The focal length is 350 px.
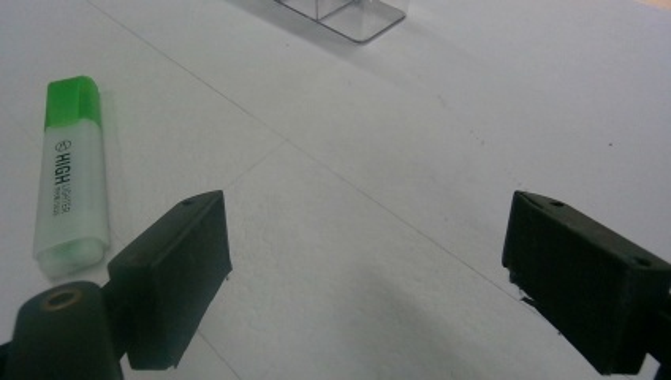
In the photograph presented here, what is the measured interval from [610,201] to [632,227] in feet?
0.05

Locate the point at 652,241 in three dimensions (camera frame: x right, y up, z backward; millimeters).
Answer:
(149, -24, -160)

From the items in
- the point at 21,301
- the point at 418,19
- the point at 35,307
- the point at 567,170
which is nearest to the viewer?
the point at 35,307

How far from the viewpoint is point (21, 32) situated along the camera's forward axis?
0.25 meters

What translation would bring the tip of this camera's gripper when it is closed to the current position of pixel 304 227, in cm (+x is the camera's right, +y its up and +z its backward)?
(-2.3, -1.1, -4.8)

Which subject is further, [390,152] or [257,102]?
[257,102]

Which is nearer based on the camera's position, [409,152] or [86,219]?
[86,219]

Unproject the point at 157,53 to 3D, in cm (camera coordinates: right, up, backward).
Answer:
(-12.2, 9.4, -23.6)

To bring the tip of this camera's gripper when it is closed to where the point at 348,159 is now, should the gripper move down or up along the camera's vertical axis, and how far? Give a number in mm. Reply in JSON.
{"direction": "up", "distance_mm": 23}

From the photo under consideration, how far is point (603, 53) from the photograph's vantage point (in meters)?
0.25

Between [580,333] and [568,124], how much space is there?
0.17 m

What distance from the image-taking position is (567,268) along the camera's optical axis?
76mm

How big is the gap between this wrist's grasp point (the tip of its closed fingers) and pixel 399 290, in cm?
5.1

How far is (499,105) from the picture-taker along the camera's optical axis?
211 mm

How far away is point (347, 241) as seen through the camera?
0.513ft

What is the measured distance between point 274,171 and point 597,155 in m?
0.18

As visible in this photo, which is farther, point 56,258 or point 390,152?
point 390,152

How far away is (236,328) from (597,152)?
0.21m

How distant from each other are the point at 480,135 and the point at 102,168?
0.20 meters

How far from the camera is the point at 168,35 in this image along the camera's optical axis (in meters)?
0.25

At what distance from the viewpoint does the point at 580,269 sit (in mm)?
72

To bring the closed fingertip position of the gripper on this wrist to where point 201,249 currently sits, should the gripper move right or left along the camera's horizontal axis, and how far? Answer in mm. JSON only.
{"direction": "left", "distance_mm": 40}

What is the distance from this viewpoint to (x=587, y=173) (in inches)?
7.18

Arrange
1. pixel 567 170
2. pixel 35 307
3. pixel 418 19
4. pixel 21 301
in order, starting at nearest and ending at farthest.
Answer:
pixel 35 307 → pixel 21 301 → pixel 567 170 → pixel 418 19

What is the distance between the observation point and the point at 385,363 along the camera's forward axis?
12.8 cm

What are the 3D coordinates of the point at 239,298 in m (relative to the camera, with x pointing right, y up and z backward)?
(-0.039, -0.044, -0.140)

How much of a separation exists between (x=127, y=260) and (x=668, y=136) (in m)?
0.27
